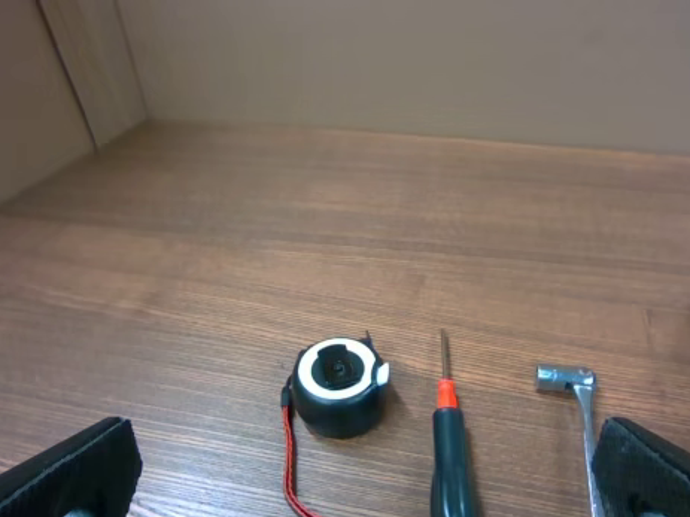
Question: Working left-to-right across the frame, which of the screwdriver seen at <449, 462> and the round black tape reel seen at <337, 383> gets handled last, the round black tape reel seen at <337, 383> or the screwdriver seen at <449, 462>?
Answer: the screwdriver

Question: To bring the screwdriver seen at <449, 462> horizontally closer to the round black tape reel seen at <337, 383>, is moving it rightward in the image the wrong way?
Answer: yes

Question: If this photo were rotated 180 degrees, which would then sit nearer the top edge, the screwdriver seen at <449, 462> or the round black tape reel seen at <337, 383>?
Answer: the screwdriver

